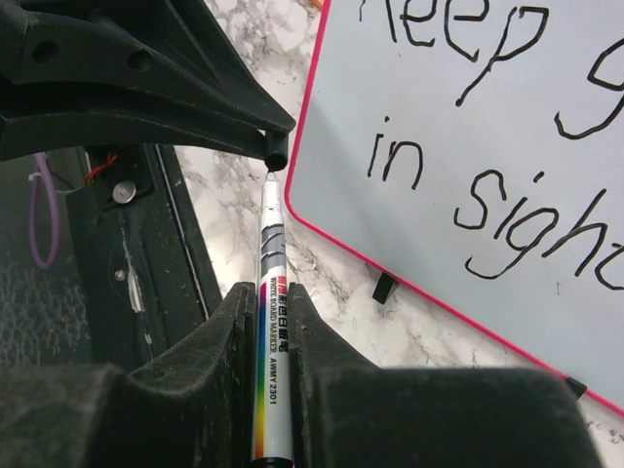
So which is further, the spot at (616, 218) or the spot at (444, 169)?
The spot at (444, 169).
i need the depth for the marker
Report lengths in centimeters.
~15.0 cm.
